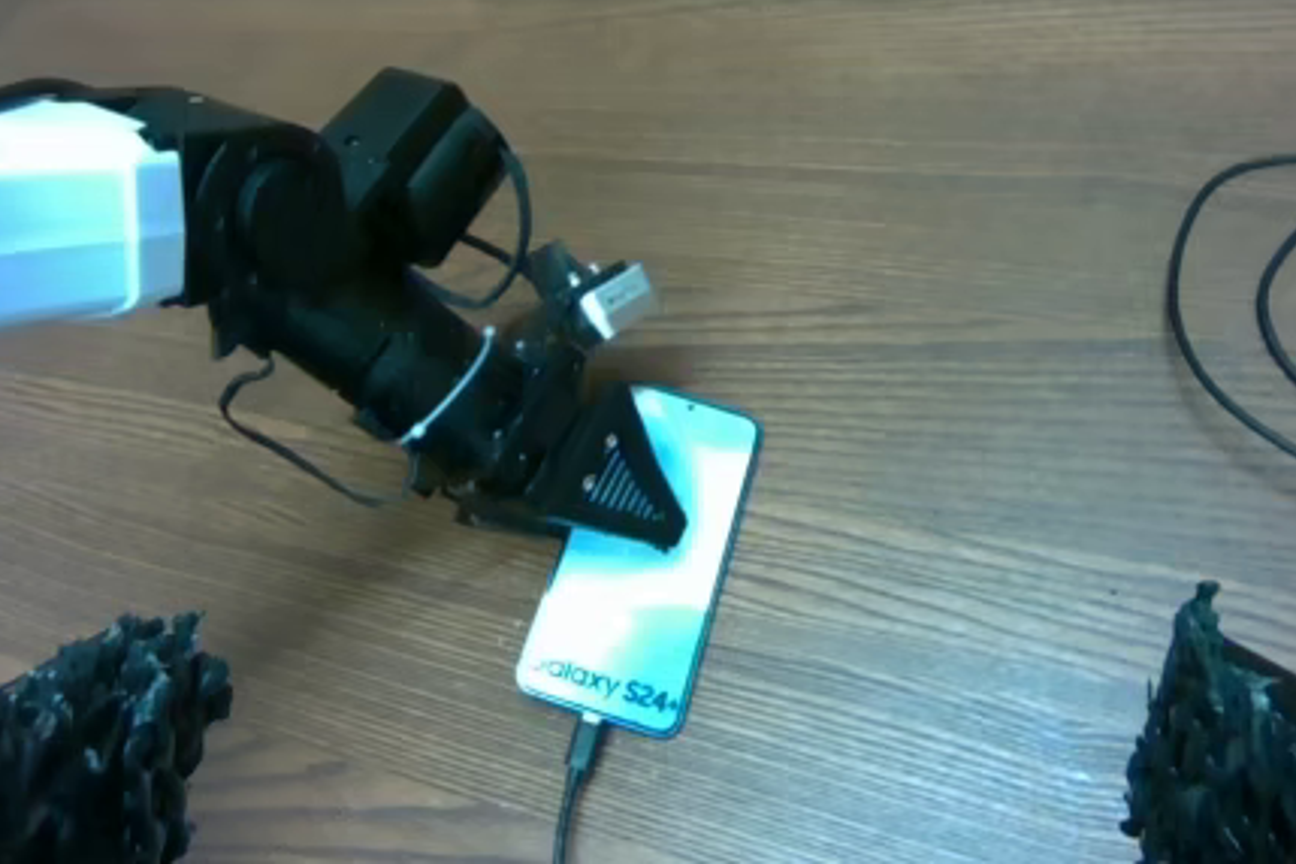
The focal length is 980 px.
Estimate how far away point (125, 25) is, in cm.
86.3
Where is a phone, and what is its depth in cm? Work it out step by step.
Location: (620, 626)
Edges: (569, 536), (720, 581)
Apparent span = √((720 - 569)² + (581 - 536)²) = 158 px
Physical span ≈ 7.7 cm
Depth = focal length · physical span / apparent span = 980 · 7.7 / 158 = 47.8 cm
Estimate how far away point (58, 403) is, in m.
0.623
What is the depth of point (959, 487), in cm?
46.4
